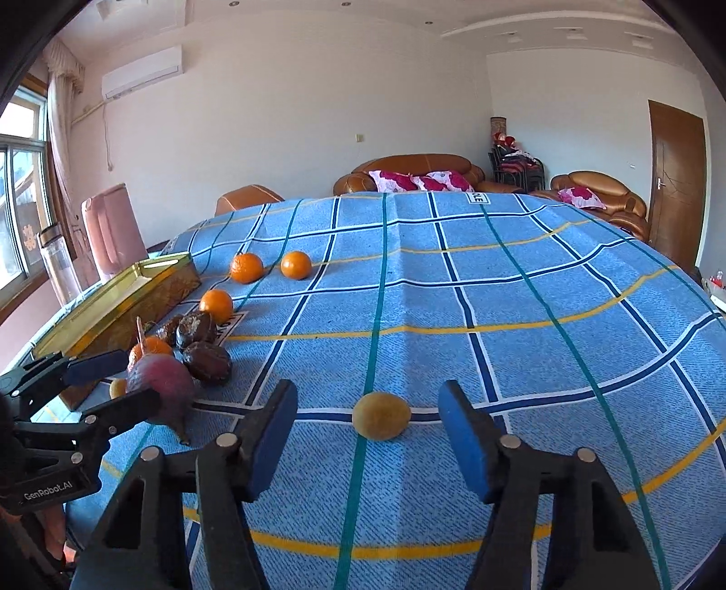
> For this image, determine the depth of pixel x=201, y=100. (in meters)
Around 1.60 metres.
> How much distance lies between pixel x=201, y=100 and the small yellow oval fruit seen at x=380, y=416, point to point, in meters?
Around 2.84 metres.
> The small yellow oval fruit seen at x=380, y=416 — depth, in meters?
Around 0.13 metres.
